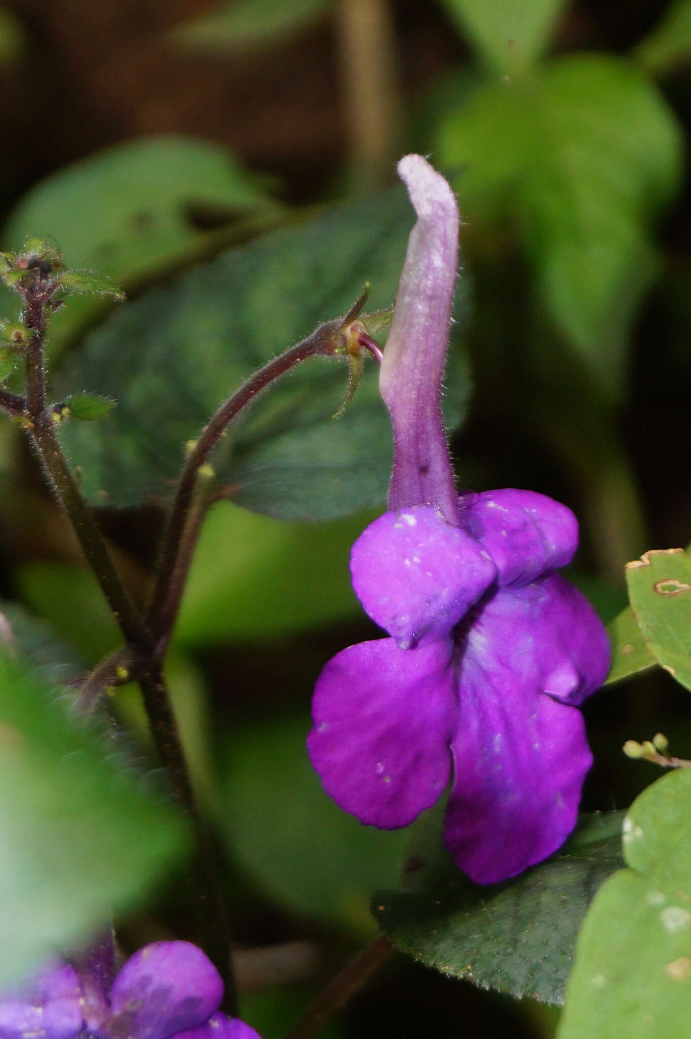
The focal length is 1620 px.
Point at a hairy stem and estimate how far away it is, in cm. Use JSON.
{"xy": [131, 632], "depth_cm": 7.5}
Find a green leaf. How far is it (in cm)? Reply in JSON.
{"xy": [229, 351], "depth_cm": 9.3}
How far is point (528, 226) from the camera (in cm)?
12.1
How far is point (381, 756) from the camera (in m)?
0.065
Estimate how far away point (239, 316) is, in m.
0.094
